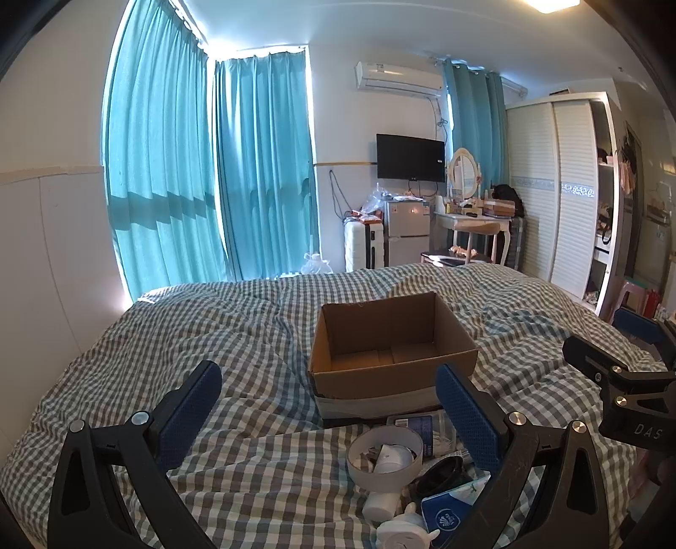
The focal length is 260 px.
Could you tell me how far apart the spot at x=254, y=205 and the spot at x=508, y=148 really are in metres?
2.94 m.

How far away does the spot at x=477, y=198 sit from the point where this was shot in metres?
2.28 m.

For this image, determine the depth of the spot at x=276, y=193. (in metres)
2.29 m.

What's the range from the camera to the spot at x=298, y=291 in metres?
0.72 m.

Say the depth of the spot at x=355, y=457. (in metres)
0.25 m.

